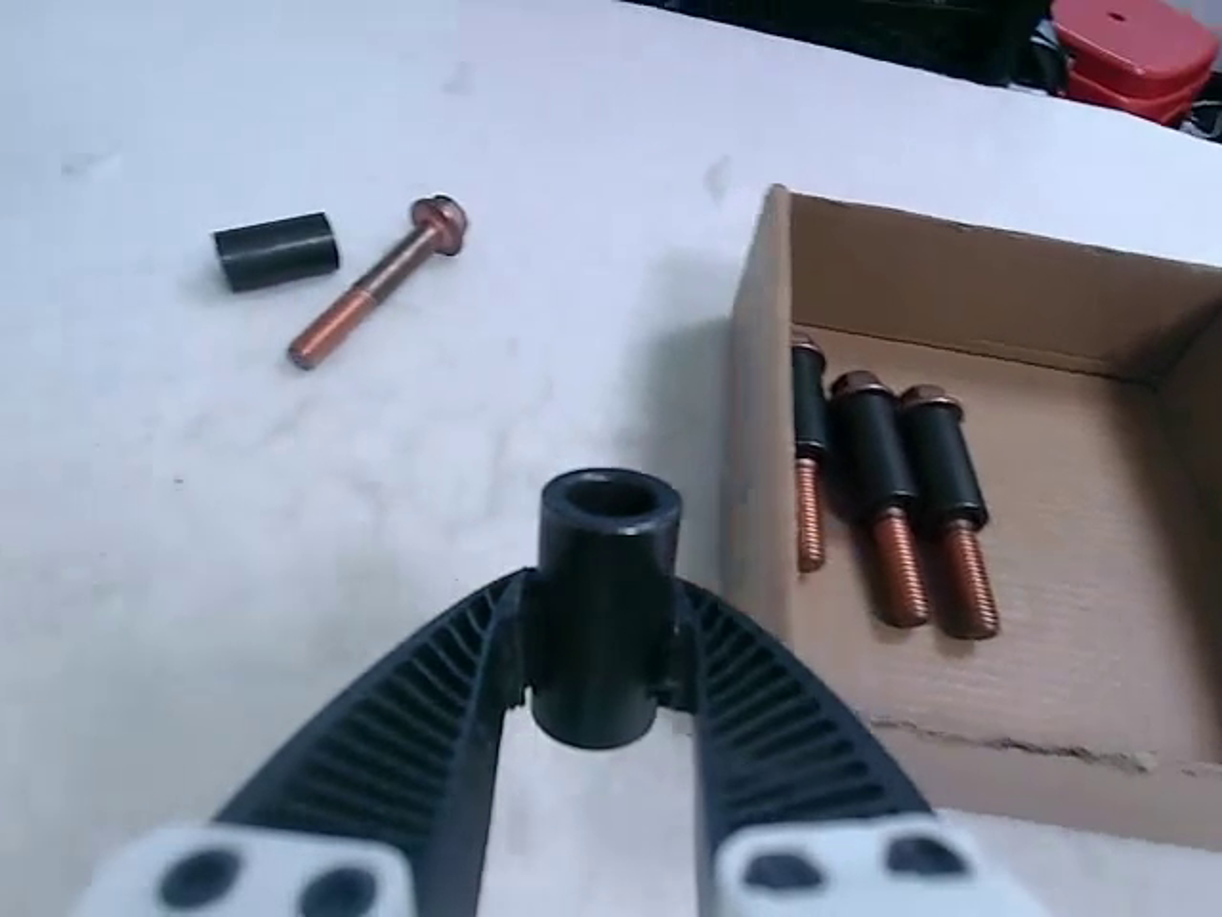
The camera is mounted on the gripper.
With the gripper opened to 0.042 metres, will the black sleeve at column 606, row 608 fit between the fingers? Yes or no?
yes
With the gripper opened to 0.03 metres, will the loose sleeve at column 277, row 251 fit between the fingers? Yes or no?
yes
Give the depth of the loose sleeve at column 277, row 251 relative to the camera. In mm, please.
It's roughly 273 millimetres from the lens.
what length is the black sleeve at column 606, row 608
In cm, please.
Maybe 4.3 centimetres.
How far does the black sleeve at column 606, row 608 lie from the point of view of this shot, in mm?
120 millimetres from the camera.
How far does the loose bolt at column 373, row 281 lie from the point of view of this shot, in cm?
That's 27.0 centimetres.
